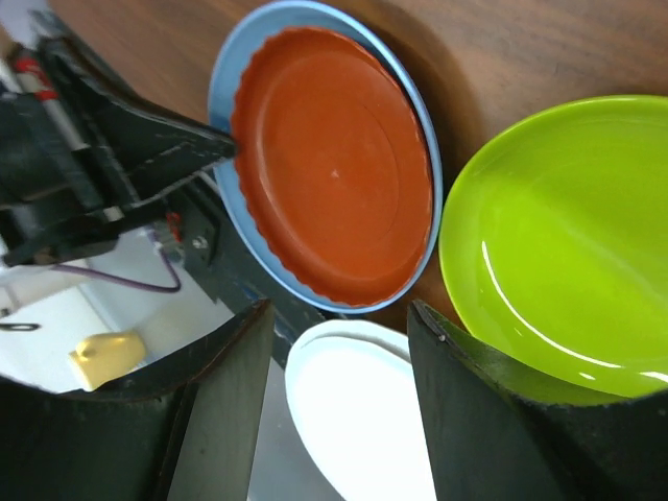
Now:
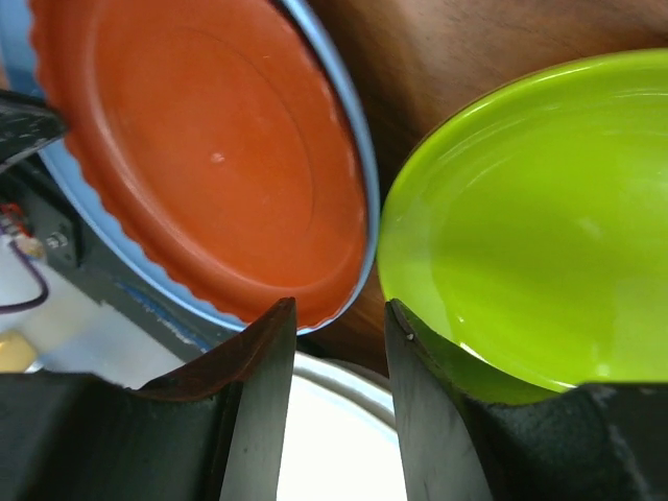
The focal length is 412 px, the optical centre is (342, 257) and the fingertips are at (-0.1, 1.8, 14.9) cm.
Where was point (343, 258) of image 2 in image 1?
[411, 251]
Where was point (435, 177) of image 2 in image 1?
[482, 184]
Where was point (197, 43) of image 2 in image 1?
[336, 99]
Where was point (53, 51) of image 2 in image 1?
[244, 104]
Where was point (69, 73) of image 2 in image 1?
[248, 119]
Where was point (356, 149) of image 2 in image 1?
[430, 166]
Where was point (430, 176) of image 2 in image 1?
[478, 184]
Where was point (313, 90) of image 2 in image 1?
[407, 126]
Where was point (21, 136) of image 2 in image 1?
[213, 153]
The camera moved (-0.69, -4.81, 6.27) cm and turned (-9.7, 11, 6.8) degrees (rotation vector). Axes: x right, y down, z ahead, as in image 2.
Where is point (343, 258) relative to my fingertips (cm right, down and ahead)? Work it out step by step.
Match in image 1: (411, 251)
Lens distortion: small
Corrected for the turn = (411, 251) rotated by (9.7, -11, -6.8) degrees = (326, 177)
Shift in y = 177 - 258 = -81 px
Pixels from centre = 177 - 257 = -80 px
Depth = (focal length * move down - pixels from centre * move ahead) / shift = (412 * (-4.81) - (-80) * 6.27) / (-81) = (-1981.72 - (-501.6)) / (-81) = -1480.12 / (-81) = 18.3 cm
Right of the camera = (x - centre x) * depth / focal length = (343 - 342) * 18.3 / 412 = 0.0 cm
Down from the camera = (y - centre y) * depth / focal length = (258 - 257) * 18.3 / 412 = 0.0 cm
Offset = (right, down, depth) - fingertips = (0.0, 0.0, 18.3) - (-0.1, 1.8, 14.9) = (0.1, -1.8, 3.4) cm
Is that point where the fingertips would close? no
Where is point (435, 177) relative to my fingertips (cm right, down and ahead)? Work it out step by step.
Match in image 1: (482, 184)
Lens distortion: small
Corrected for the turn = (482, 184) rotated by (9.7, -11, -6.8) degrees = (389, 102)
Shift in y = 102 - 177 = -75 px
Pixels from centre = 102 - 257 = -155 px
Depth = (focal length * move down - pixels from centre * move ahead) / shift = (412 * (-4.81) - (-155) * 6.27) / (-75) = (-1981.72 - (-971.85)) / (-75) = -1009.87 / (-75) = 13.5 cm
Right of the camera = (x - centre x) * depth / focal length = (435 - 342) * 13.5 / 412 = 3.0 cm
Down from the camera = (y - centre y) * depth / focal length = (177 - 257) * 13.5 / 412 = -2.6 cm
Offset = (right, down, depth) - fingertips = (3.0, -2.6, 13.5) - (-0.1, 1.8, 14.9) = (3.1, -4.4, -1.4) cm
Is that point where the fingertips would close? no
